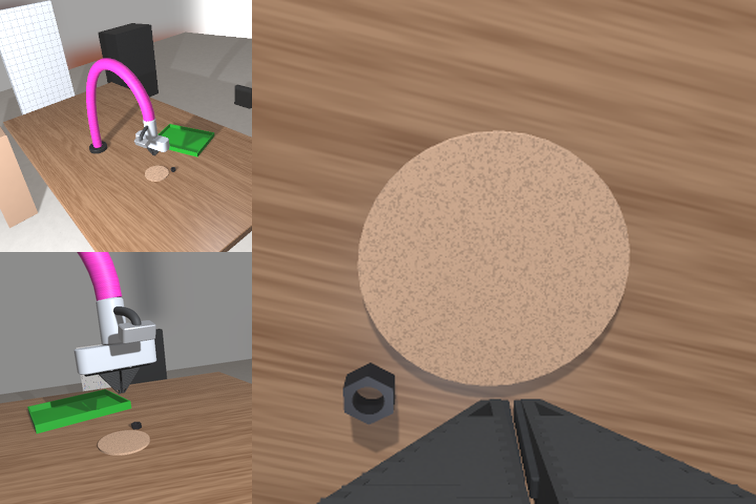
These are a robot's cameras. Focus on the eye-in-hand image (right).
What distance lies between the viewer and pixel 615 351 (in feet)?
0.739

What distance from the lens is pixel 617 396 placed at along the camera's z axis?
23.3 cm

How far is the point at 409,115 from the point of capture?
18.5 cm

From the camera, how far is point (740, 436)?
24.6 centimetres

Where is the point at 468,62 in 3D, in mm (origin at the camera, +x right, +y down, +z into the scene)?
(-12, -62, 181)

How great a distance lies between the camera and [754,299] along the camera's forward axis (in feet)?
0.734

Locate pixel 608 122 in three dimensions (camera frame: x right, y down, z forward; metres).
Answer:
(0.035, -0.044, 0.194)

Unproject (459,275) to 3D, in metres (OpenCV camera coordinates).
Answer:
(-0.016, 0.008, 0.202)

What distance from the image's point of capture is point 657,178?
20.3 cm

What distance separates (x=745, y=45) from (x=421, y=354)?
154mm

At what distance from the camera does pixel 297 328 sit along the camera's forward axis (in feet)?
0.678

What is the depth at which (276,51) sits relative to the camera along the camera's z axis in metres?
0.173

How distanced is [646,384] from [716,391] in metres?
0.029

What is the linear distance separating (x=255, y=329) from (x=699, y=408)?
182mm

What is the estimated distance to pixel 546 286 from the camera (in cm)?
20.8
